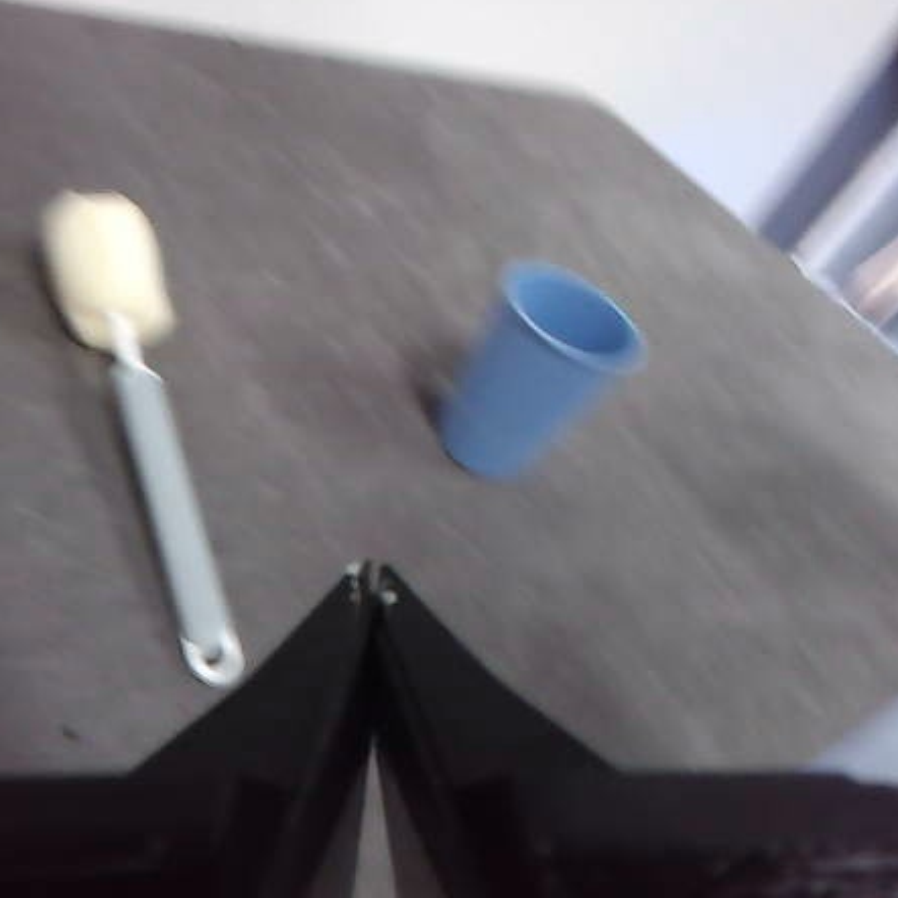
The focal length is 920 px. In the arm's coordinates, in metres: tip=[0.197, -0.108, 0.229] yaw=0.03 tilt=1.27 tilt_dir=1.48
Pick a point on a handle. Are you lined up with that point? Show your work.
Handle: at (208, 638)
Spot straight below the gripper: below the picture
Gap right in the picture: about 0.012 m
Gap up in the picture: about 0.147 m
Picture right, in the arm's axes = (cos(yaw), sin(yaw)) = (cos(0.03), sin(0.03)) = (1.000, 0.030)
Picture up, in the arm's axes = (-sin(yaw), cos(yaw)) = (-0.030, 1.000)
Move = gap right * picture right + gap up * picture up = 0.012 * (1.000, 0.030) + 0.147 * (-0.030, 1.000) = (0.008, 0.147) m
New position = tip + move = (0.197, -0.108) + (0.008, 0.147) = (0.205, 0.039) m
Length of the move = sqrt(0.008^2 + 0.147^2) = 0.147 m
Lined up (within 0.02 m)? 0.147 >= 0.02, so no
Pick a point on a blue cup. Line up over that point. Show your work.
Blue cup: at (573, 360)
Spot straight below the gripper: below the picture
Gap right in the picture: about 0.153 m
Gap up in the picture: about 0.282 m
Picture right, in the arm's axes = (cos(yaw), sin(yaw)) = (cos(0.03), sin(0.03)) = (1.000, 0.030)
Picture up, in the arm's axes = (-sin(yaw), cos(yaw)) = (-0.030, 1.000)
Move = gap right * picture right + gap up * picture up = 0.153 * (1.000, 0.030) + 0.282 * (-0.030, 1.000) = (0.145, 0.287) m
New position = tip + move = (0.197, -0.108) + (0.145, 0.287) = (0.342, 0.179) m
Length of the move = sqrt(0.145^2 + 0.287^2) = 0.322 m
Lined up before moving (within 0.02 m)? 0.322 >= 0.02, so no
